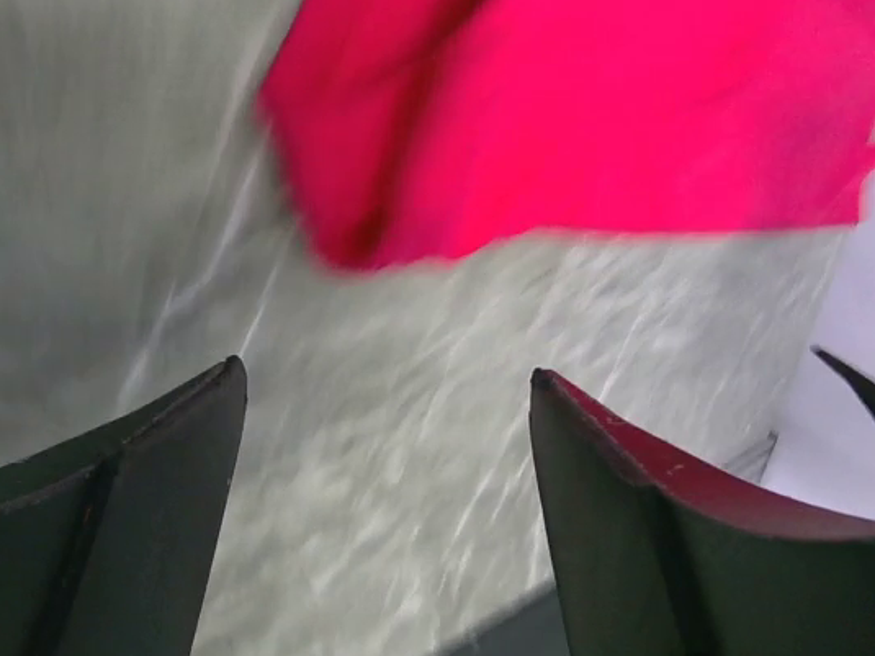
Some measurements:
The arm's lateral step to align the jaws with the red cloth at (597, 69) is 0.080 meters to the right.
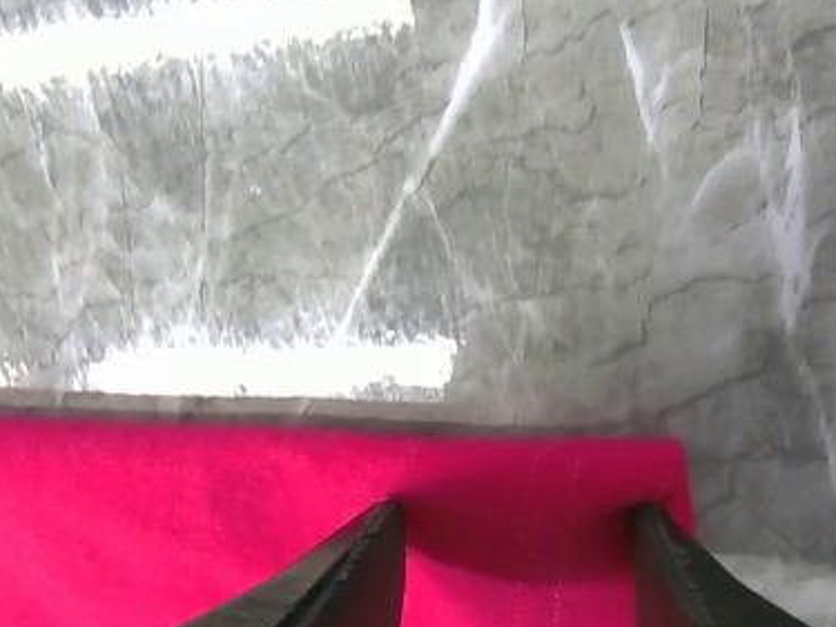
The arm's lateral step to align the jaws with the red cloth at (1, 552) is 0.105 meters to the left.
